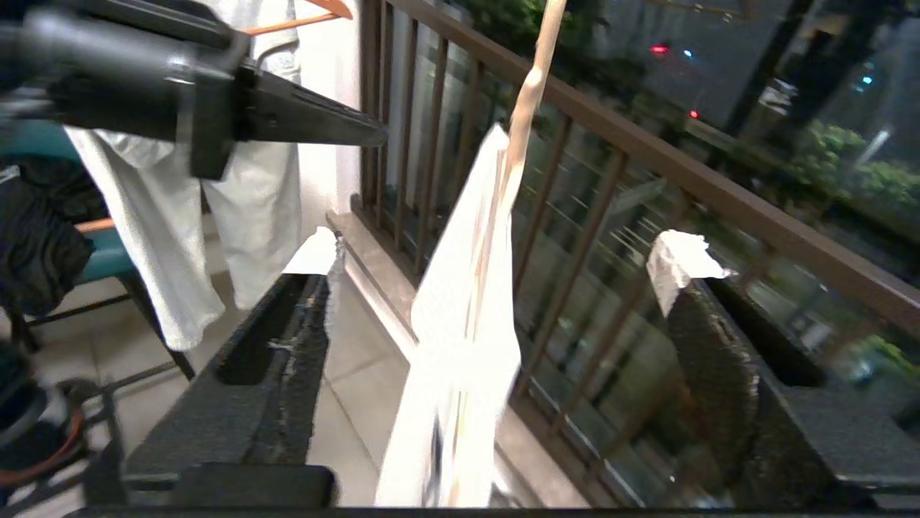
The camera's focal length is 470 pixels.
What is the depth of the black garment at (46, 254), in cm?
103.8
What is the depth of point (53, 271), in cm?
100.1
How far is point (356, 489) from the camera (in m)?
1.16
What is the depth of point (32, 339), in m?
1.47
